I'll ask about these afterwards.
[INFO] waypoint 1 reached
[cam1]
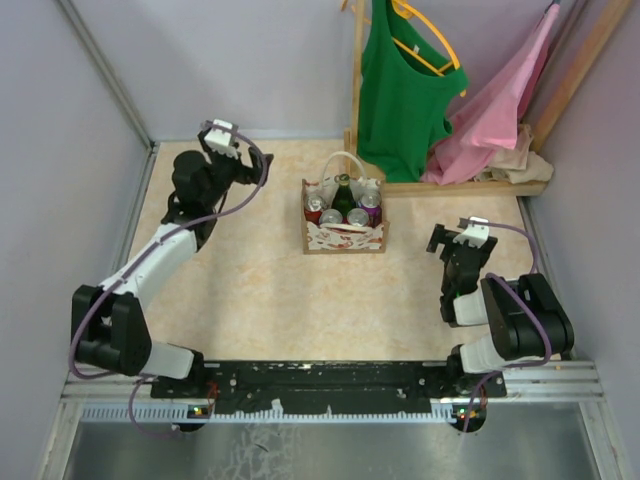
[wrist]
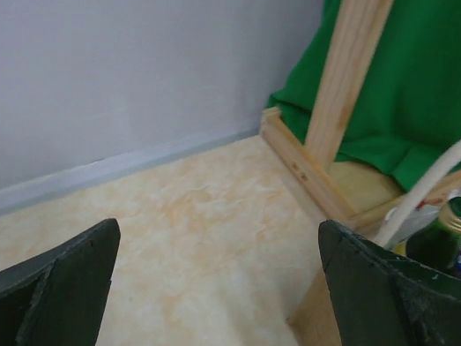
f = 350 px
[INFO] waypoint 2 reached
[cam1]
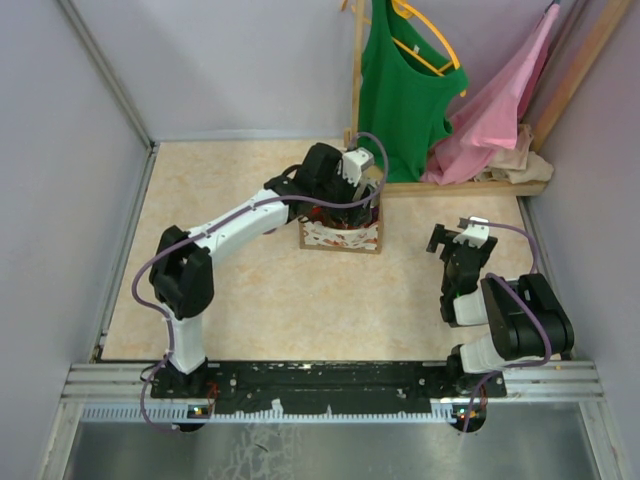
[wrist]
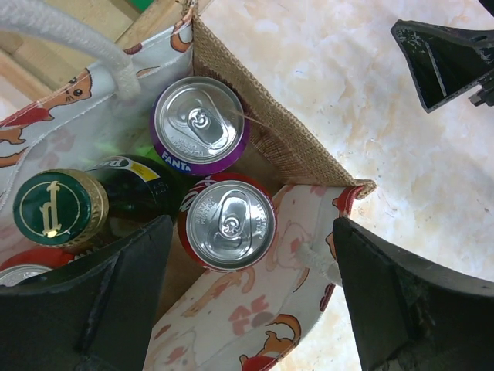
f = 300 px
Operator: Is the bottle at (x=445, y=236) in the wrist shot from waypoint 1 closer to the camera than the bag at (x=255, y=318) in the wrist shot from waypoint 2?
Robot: No.
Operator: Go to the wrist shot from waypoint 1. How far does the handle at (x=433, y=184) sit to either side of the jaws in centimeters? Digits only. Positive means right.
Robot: +14.6
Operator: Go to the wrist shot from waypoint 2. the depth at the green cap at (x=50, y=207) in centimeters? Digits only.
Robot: 9.9
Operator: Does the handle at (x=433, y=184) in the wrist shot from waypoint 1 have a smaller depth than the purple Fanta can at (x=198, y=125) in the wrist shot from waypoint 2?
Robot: No.
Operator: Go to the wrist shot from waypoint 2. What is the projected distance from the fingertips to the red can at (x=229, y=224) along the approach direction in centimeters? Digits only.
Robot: 2.0
